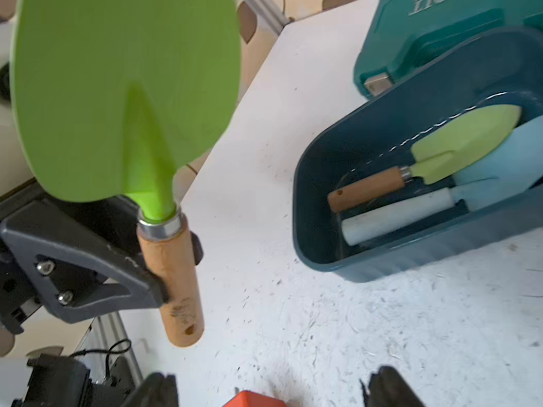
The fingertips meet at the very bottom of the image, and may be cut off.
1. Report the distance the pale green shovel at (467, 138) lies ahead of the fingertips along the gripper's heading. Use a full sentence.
Counting only the direction the gripper points, the pale green shovel at (467, 138) is ahead of the jaw tips by 24.2 centimetres.
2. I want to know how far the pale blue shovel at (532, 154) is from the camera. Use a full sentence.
Seen from the camera, the pale blue shovel at (532, 154) lies at a depth of 26.3 centimetres.
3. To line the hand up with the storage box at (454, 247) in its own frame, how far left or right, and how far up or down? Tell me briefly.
You'd move 14.6 centimetres to the right and 6.6 centimetres down.
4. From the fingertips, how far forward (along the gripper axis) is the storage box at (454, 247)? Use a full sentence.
In the pointing direction, the distance still to close between the jaws and the storage box at (454, 247) is 16.2 centimetres.
